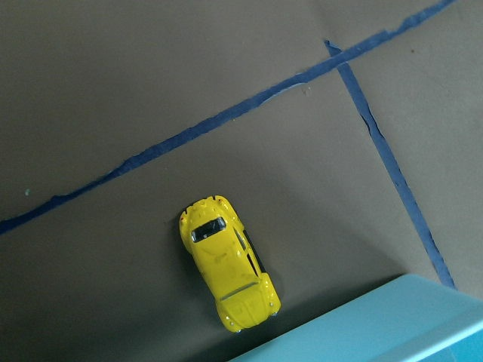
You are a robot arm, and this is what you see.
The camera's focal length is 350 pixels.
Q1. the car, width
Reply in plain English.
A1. I'd estimate 0.042 m.

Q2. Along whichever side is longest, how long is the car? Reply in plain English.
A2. Looks like 0.102 m.

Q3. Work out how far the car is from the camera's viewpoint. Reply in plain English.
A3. I'd say 0.246 m.

